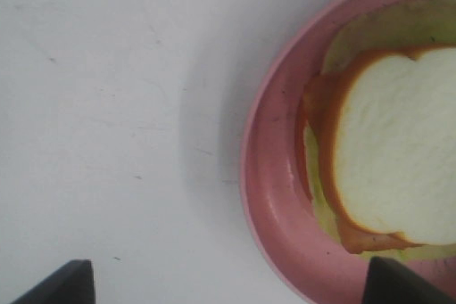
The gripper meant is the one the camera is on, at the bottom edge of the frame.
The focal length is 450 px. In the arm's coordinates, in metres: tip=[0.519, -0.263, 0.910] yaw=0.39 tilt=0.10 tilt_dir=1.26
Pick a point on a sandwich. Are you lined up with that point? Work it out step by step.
Sandwich: pixel (417, 143)
Where the gripper would land: (207, 153)
Error right in the image: about 0.104 m
Error up in the image: about 0.018 m
Image right, in the arm's axes = (cos(yaw), sin(yaw)) = (cos(0.39), sin(0.39)) = (0.925, 0.380)
Image up, in the arm's axes = (-sin(yaw), cos(yaw)) = (-0.380, 0.925)
Move = error right * image right + error up * image up = 0.104 * (0.925, 0.380) + 0.018 * (-0.380, 0.925) = (0.089, 0.056) m
Target = tip + move = (0.519, -0.263) + (0.089, 0.056) = (0.608, -0.207) m
Distance to move = sqrt(0.089^2 + 0.056^2) = 0.105 m
Lined up (within 0.02 m)? 0.105 >= 0.02, so no
